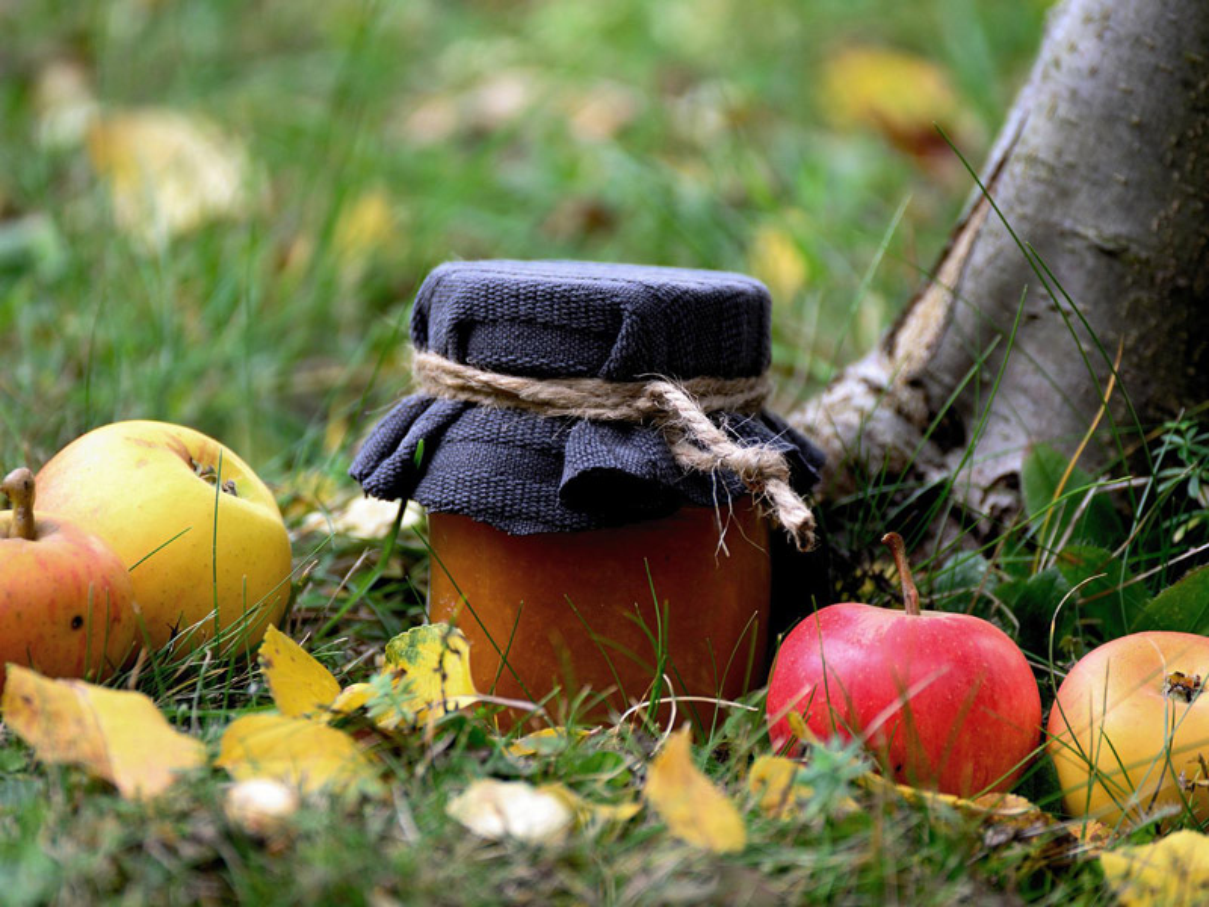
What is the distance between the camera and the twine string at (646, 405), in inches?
About 17 inches
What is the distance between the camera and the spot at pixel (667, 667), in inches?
About 17 inches
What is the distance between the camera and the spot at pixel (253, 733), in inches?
About 15 inches
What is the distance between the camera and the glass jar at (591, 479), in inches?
About 16 inches
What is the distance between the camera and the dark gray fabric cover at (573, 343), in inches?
About 17 inches
